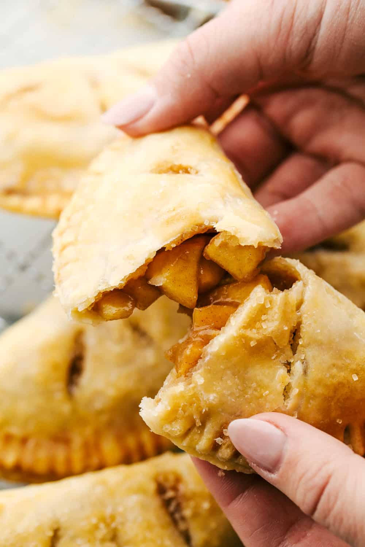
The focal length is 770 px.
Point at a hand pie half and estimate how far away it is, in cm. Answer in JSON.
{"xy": [157, 226], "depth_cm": 20.2}
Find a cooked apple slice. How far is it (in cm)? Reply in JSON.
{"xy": [178, 271], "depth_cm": 20.5}
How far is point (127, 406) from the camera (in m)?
0.294
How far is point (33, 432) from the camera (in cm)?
29.4
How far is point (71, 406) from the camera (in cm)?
29.1
